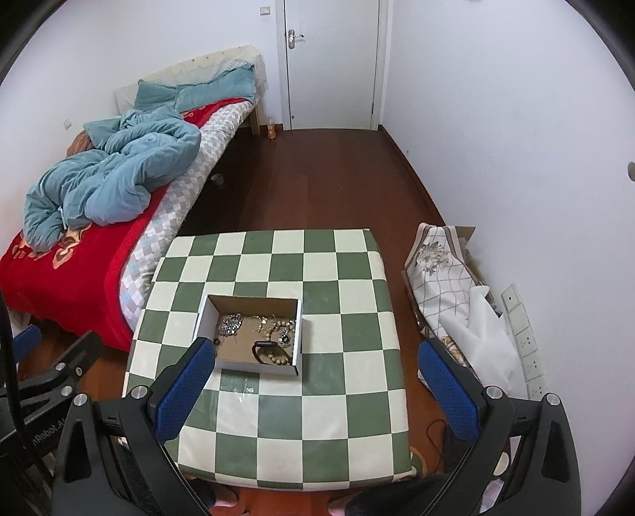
### Looking at this photo, is the surface at (339, 267) farther from the camera than the surface at (413, 77)? Write 1 for yes and 0 for no.
0

### Please tell me the depth of the surface at (197, 216) as seen from the camera. Give it in feet. No need to be exact.
Close to 4 ft.

### Depth estimate for the surface at (222, 222), please. Give it in feet. No need to be exact.
Estimated at 4 ft.

### Distance, the surface at (413, 77) to the surface at (197, 216)? Give it in feet. No need to be exact.
approx 6 ft

### Is the surface at (267, 65) or is the surface at (475, 110) the farther one from the camera?
The more distant is the surface at (267, 65).

### How far is the surface at (442, 258) from me, looking through this camera? Give it in feet. No need to be exact.
The camera is 3 ft from the surface at (442, 258).

